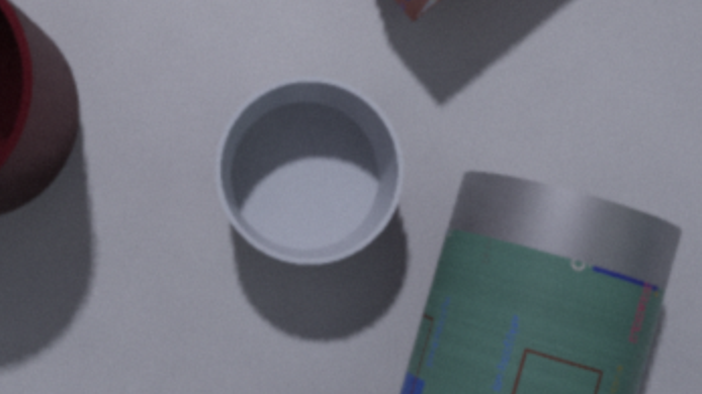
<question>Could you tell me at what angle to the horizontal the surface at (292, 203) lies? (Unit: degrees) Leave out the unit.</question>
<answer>0</answer>
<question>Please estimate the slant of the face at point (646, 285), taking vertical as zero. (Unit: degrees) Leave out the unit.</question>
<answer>52</answer>
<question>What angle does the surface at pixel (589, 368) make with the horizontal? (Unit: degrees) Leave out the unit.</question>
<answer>16</answer>
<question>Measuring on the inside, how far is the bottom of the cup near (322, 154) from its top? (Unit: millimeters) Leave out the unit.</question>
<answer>28</answer>
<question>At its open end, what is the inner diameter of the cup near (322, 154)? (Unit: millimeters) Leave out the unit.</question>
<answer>43</answer>
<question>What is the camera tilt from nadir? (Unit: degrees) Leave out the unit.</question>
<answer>5</answer>
